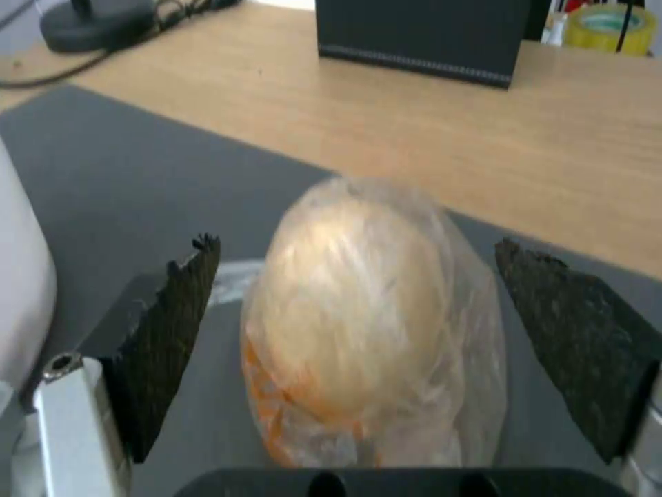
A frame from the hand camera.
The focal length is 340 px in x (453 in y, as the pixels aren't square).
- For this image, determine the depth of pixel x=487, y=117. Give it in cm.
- About 27.1 centimeters.
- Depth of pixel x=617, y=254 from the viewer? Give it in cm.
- About 18.0 centimeters.
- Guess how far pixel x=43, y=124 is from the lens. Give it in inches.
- About 12.4 inches.
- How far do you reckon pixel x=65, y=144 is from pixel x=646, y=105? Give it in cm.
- About 48.4 centimeters.
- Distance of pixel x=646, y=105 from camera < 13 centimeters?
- No.
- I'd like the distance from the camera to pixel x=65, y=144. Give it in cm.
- About 28.9 centimeters.
